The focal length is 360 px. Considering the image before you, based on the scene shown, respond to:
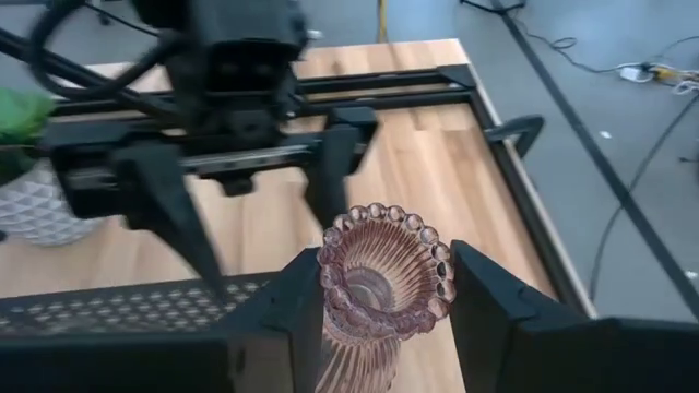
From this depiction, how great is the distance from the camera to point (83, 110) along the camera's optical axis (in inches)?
22.53

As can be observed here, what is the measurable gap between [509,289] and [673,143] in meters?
2.259

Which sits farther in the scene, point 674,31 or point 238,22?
point 674,31

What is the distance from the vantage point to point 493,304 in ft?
0.226

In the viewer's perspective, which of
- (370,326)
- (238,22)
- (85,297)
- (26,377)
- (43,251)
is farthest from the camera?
(43,251)

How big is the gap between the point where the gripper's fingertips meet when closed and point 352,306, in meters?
0.024

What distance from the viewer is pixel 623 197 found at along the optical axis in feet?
5.013

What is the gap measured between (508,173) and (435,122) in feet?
0.478

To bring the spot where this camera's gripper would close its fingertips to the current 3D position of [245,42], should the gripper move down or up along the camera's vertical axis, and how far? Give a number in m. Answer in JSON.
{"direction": "up", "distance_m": 0.093}

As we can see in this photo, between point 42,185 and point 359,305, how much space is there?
45.8 cm

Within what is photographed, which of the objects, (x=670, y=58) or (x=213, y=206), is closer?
(x=213, y=206)

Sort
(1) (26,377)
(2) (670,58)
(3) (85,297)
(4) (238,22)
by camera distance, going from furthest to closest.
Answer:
1. (2) (670,58)
2. (3) (85,297)
3. (4) (238,22)
4. (1) (26,377)

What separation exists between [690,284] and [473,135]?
1378 millimetres

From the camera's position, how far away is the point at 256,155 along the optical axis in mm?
213

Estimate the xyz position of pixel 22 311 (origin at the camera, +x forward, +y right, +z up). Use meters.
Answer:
(0.289, -0.267, -0.093)

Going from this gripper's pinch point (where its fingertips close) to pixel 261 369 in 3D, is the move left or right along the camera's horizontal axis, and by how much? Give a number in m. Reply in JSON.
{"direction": "left", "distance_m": 0.021}

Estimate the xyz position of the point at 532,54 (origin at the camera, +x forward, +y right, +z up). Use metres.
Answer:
(2.067, 1.097, 0.855)

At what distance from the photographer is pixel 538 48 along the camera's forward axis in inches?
82.42

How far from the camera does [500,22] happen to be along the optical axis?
2239mm

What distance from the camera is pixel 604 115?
1.798m

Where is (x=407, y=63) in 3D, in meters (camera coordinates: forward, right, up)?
(0.663, 0.115, 0.254)

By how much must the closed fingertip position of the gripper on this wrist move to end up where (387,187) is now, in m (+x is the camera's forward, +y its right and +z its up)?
(0.416, 0.050, 0.036)

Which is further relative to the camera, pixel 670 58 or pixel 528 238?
pixel 670 58

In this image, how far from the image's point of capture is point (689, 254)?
4.537 feet

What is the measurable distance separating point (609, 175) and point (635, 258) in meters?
0.410

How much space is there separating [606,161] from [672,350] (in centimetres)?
199.9

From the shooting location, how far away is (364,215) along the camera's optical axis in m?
0.100
